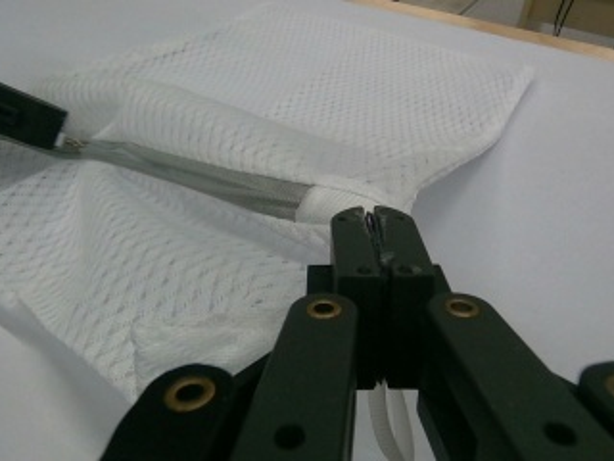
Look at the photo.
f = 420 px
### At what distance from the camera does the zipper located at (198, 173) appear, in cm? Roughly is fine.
Approximately 22 cm

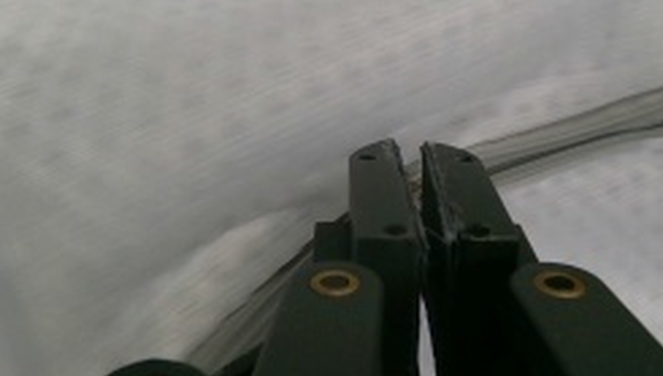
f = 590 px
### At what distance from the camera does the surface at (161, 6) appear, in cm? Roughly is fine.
Approximately 17 cm

